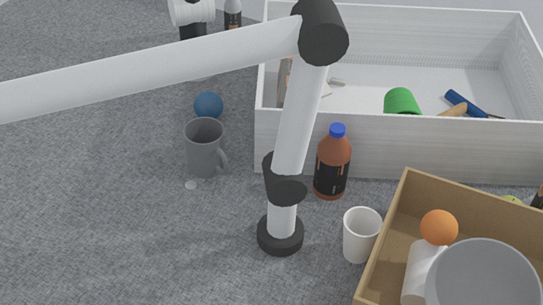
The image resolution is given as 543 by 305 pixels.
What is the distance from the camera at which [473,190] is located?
999mm

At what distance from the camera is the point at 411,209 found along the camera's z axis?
3.580 ft

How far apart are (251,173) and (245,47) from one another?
491mm

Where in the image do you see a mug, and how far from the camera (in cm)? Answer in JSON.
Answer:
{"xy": [205, 154], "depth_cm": 111.5}

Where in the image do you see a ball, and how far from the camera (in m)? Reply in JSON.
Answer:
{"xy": [208, 104], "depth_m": 1.241}

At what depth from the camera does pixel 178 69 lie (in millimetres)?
715

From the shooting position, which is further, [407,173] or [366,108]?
[366,108]

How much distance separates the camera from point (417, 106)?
1.182 metres

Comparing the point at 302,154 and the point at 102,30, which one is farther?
the point at 102,30

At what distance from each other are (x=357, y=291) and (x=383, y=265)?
189mm

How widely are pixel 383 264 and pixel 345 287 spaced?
85mm

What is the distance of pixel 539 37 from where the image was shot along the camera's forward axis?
63.25 inches

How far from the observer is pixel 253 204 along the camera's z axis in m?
1.118

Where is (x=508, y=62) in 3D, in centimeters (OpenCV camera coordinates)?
(57.4, -21.9, 138.2)

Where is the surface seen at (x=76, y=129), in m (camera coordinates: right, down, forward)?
(-0.429, -0.050, 1.255)

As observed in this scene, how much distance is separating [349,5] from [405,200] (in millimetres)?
510

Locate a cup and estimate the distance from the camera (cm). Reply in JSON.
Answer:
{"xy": [360, 226], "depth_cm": 102.7}

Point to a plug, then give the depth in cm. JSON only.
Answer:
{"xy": [336, 81], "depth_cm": 137.9}

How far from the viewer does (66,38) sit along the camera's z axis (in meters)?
1.506

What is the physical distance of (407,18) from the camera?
135.6cm

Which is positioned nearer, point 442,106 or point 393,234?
point 393,234
